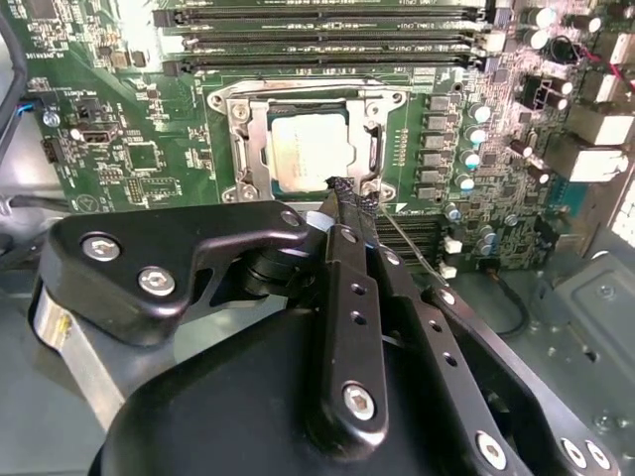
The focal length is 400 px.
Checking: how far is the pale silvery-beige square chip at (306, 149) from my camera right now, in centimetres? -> 21
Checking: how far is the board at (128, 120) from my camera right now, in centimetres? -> 21
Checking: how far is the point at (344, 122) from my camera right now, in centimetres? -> 21
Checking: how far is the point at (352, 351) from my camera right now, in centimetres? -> 7
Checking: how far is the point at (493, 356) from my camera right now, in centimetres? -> 10
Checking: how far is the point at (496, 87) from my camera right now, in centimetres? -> 21
